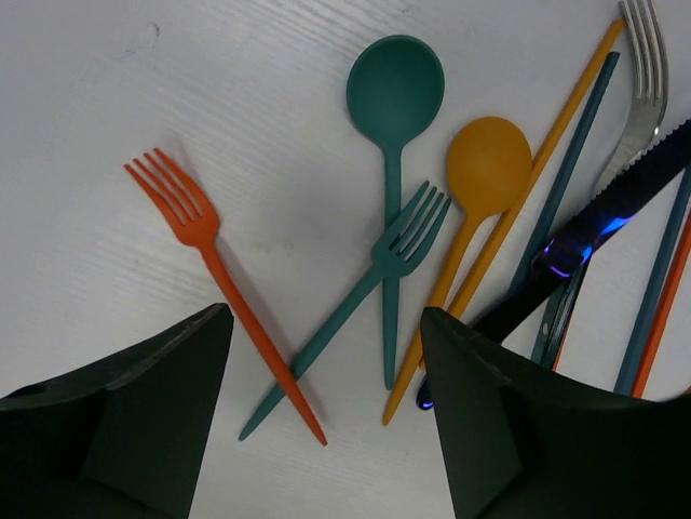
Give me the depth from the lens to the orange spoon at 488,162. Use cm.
About 19.2 cm.

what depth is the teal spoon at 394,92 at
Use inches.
Its depth is about 6.9 in.

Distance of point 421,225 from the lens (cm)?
Its depth is about 20.1 cm.

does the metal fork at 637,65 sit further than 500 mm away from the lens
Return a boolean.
False

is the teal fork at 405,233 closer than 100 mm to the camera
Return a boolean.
False

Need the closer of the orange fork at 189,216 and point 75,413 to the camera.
Point 75,413.

